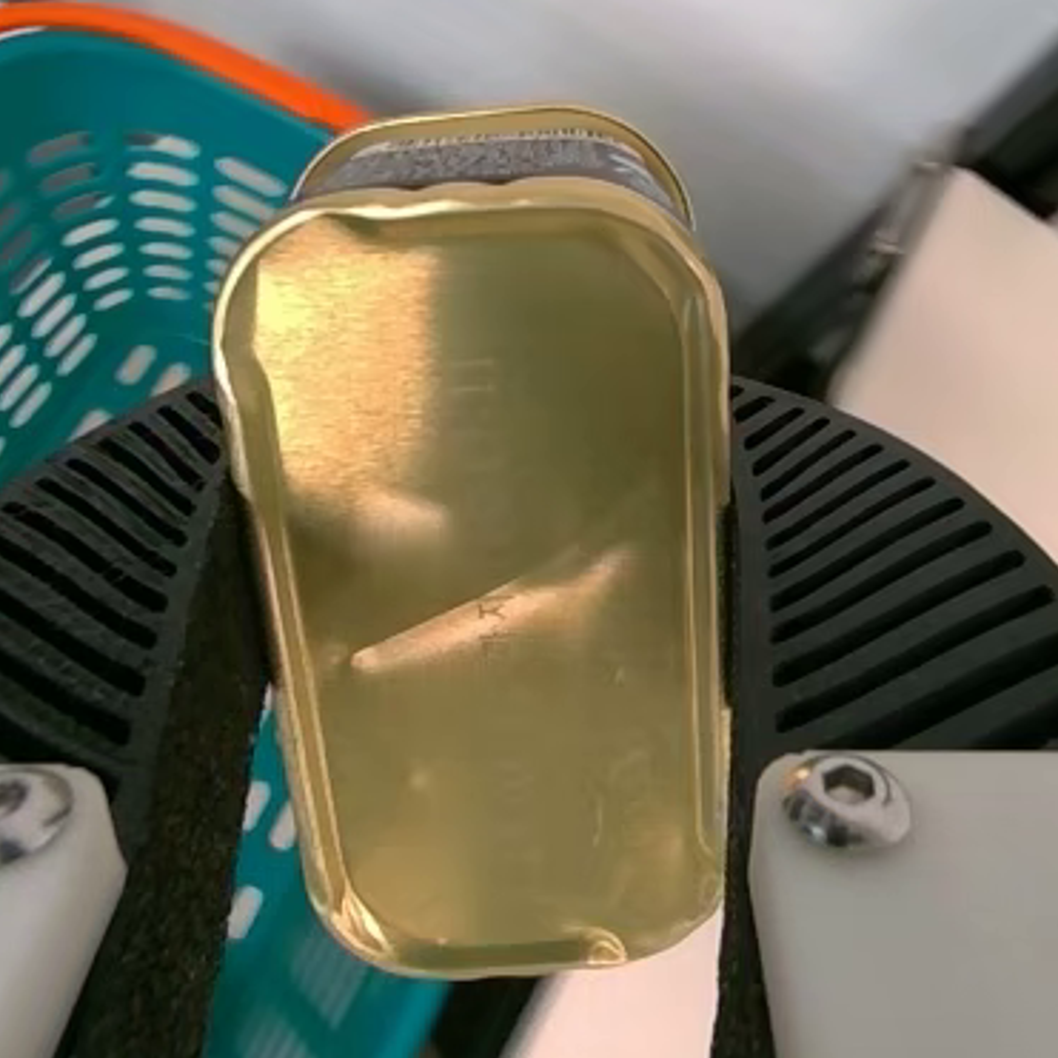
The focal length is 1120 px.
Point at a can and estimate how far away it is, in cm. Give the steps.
Location: (494, 591)
Edge pixels: (259, 562), (714, 526)
Size in pixels = √((714 − 259)² + (562 − 526)²) = 456 px
Physical size ≈ 4.5 cm
Depth = focal length × physical size / size in pixels = 1120 × 4.5 / 456 = 11.1 cm
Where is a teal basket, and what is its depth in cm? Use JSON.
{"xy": [9, 195], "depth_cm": 39.1}
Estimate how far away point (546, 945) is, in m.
0.122
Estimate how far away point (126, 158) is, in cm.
42.1
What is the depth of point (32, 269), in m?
0.430
